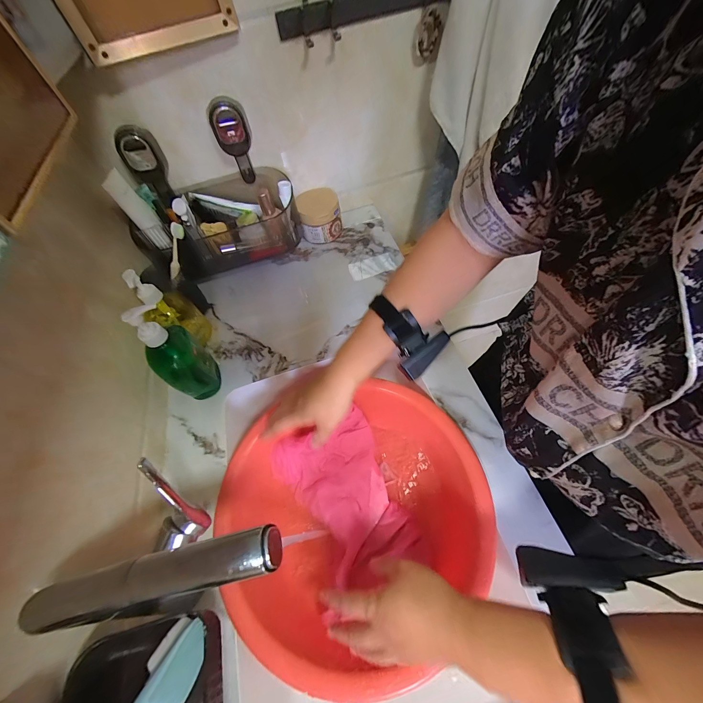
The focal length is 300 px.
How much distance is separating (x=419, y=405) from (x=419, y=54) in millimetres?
616

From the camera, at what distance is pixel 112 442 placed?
40.1cm

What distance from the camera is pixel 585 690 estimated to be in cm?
18.9

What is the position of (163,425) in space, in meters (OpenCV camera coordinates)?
(-0.313, 0.124, 0.505)

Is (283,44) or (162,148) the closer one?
(283,44)

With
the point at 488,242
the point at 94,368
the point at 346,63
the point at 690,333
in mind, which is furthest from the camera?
the point at 346,63

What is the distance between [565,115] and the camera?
19.2 cm

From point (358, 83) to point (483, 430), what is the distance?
63.5 centimetres

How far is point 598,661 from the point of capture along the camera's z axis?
192 millimetres

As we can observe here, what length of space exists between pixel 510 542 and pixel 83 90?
87.0cm

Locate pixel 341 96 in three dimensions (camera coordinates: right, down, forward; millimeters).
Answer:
(-19, -472, 560)

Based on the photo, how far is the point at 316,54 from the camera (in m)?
0.494

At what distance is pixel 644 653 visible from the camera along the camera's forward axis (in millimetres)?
191

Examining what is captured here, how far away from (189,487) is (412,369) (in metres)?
0.364

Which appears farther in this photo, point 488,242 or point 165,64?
point 165,64

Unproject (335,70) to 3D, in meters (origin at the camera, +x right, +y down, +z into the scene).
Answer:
(-0.027, -0.488, 0.526)

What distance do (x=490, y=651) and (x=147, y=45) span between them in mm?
807

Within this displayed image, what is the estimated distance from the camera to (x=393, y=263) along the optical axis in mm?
644

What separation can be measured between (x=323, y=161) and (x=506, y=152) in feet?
1.680

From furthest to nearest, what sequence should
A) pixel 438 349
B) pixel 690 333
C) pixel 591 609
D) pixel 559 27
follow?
1. pixel 438 349
2. pixel 591 609
3. pixel 559 27
4. pixel 690 333

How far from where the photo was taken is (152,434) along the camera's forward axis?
0.478 metres

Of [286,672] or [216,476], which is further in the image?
[216,476]

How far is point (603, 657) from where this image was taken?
0.635 feet
